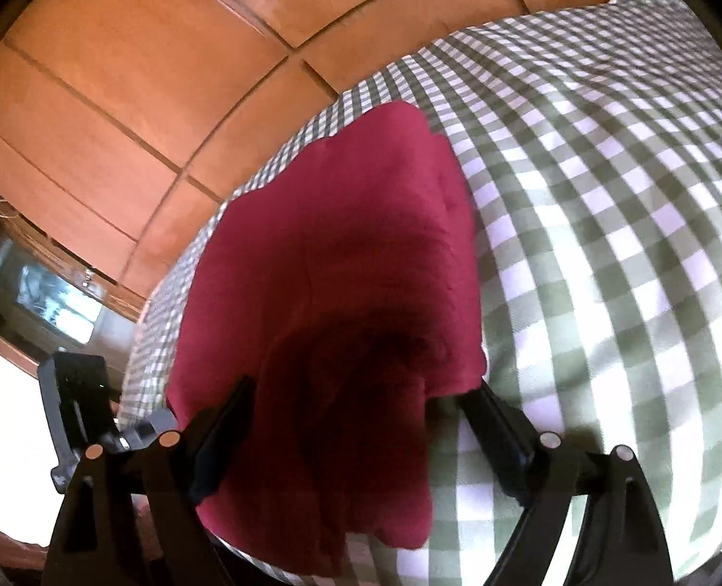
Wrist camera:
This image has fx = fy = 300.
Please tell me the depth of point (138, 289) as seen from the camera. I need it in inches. Approximately 38.5 in
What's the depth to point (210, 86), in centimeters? Approximately 41.9 cm
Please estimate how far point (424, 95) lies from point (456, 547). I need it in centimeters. Approximately 37.4 cm
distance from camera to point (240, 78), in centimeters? Approximately 41.7 cm
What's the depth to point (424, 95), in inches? Approximately 10.7 in
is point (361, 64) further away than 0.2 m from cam Yep
